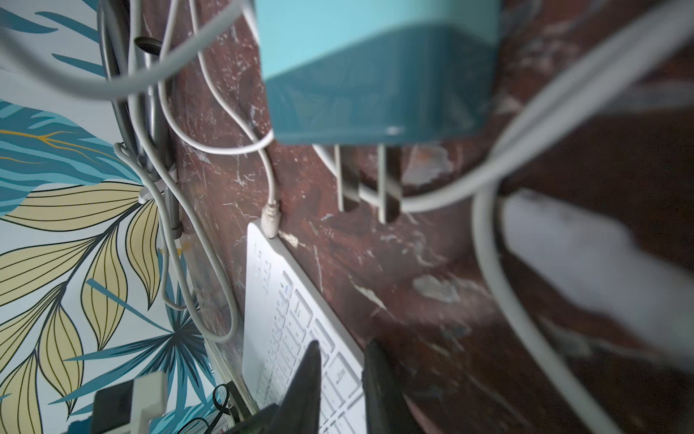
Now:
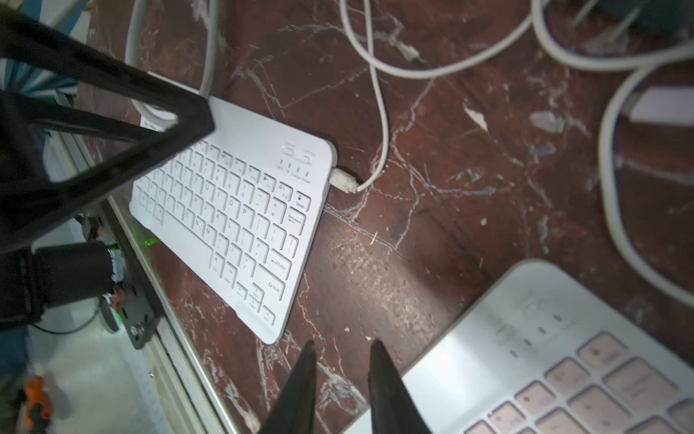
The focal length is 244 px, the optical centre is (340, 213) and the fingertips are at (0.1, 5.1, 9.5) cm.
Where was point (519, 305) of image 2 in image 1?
out of view
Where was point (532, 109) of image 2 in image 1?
[408, 273]
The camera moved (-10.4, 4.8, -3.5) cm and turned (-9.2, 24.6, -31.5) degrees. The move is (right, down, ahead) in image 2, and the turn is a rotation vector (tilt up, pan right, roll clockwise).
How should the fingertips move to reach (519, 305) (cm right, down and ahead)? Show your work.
Same point in image 1: out of view, so can't triangulate
Estimated depth ≈ 11.0 cm
Right of the camera ≈ 8.1 cm
Down from the camera ≈ 3.9 cm
Offset = (right, down, depth) - fingertips = (8.1, 3.9, 11.0) - (0.1, 5.1, 9.5) = (8.0, -1.2, 1.5) cm
Between the fingers? no
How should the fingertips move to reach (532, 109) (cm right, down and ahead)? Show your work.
Same point in image 1: (408, 273)
Lens distortion: small
With the camera's turn undone = (408, 273) rotated by (9.2, -24.6, 31.5) degrees = (276, 232)
Shift in x = 276 - 532 = -256 px
Pixels from centre = 276 - 340 = -64 px
Depth = (focal length × move right - pixels from centre × move ahead) / shift = (244 × (-10.4) - (-64) × (-3.5)) / (-256) = (-2537.6 - 224) / (-256) = -2761.6 / (-256) = 10.8 cm
Right of the camera ≈ 8.5 cm
Down from the camera ≈ -4.3 cm
Offset = (right, down, depth) - fingertips = (8.5, -4.3, 10.8) - (0.1, 5.1, 9.5) = (8.4, -9.4, 1.3) cm
Between the fingers? no
